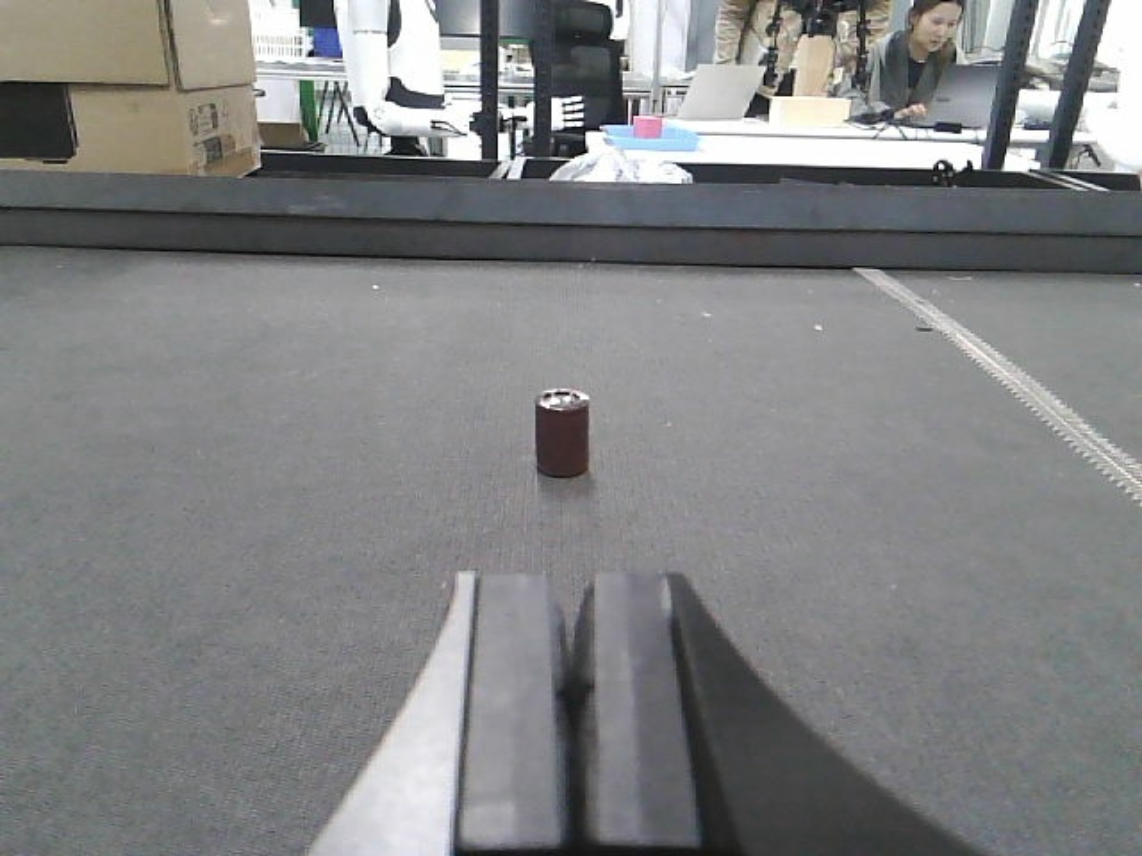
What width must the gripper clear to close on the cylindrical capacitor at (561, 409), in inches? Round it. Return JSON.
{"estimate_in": 1}
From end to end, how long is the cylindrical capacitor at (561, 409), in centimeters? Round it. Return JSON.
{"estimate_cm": 5}
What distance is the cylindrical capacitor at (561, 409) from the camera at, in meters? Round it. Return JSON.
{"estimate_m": 0.48}
